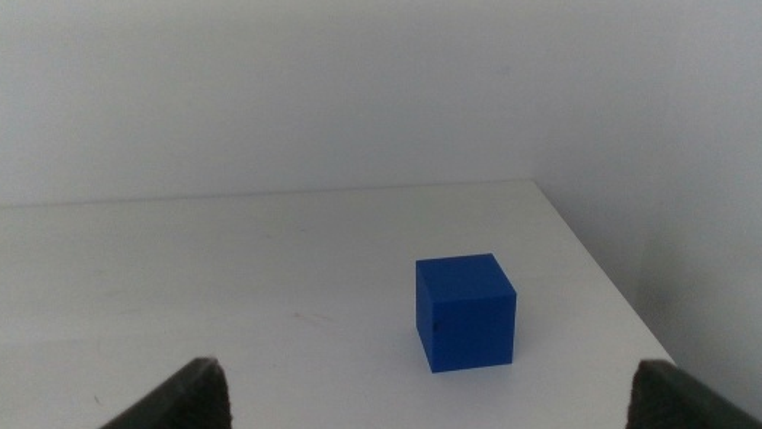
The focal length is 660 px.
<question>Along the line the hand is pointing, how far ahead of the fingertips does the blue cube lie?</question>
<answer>about 9.5 inches</answer>
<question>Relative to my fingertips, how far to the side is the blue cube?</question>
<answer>1.2 inches right</answer>
